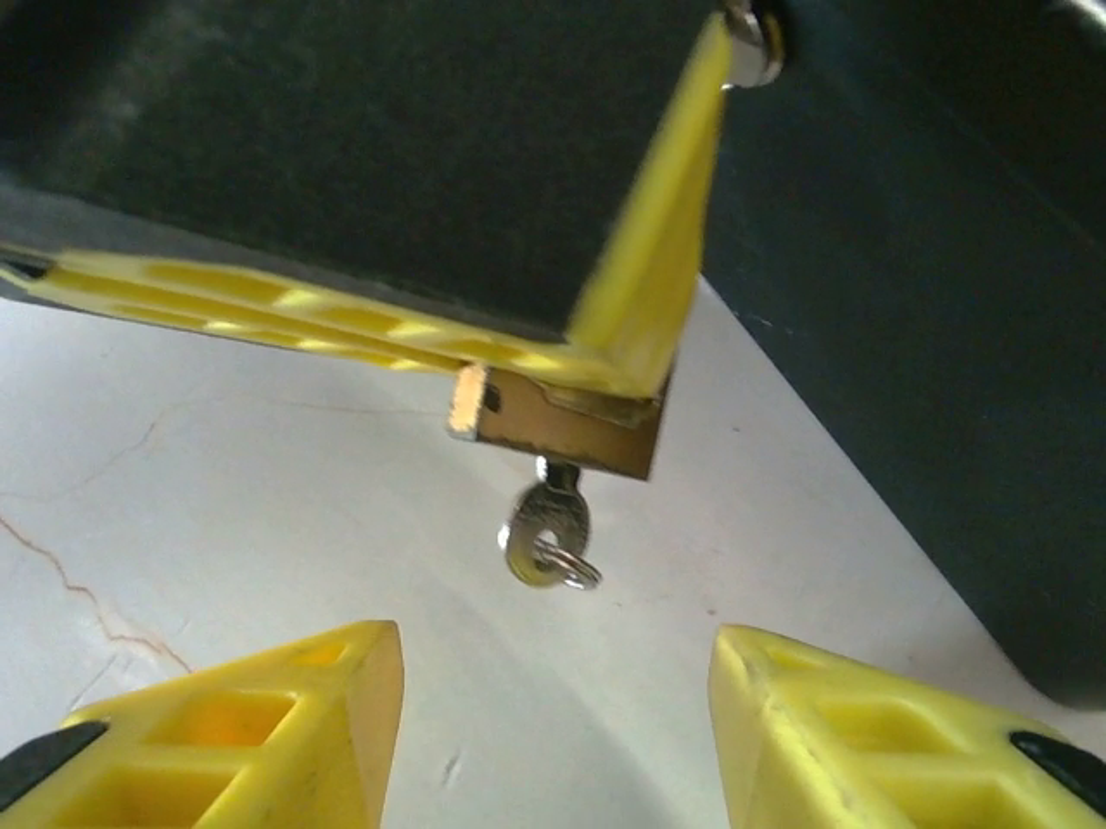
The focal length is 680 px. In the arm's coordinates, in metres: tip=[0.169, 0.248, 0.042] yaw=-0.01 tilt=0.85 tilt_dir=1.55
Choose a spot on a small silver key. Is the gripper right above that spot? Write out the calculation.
Small silver key: at (552, 531)
Going straight down, the gripper lands at: (555, 664)
Offset right in the picture ≈ -0.001 m
Offset up in the picture ≈ 0.016 m
Picture right, in the arm's axes = (cos(yaw), sin(yaw)) = (cos(-0.01), sin(-0.01)) = (1.000, -0.010)
Picture up, in the arm's axes = (-sin(yaw), cos(yaw)) = (0.010, 1.000)
Move = offset right · picture right + offset up · picture up = -0.001 · (1.000, -0.010) + 0.016 · (0.010, 1.000) = (-0.001, 0.016) m
New position = tip + move = (0.169, 0.248) + (-0.001, 0.016) = (0.168, 0.264) m
Distance to move = √((-0.001)² + 0.016²) = 0.016 m
Lined up (within 0.02 m)? 0.016 < 0.02, so yes
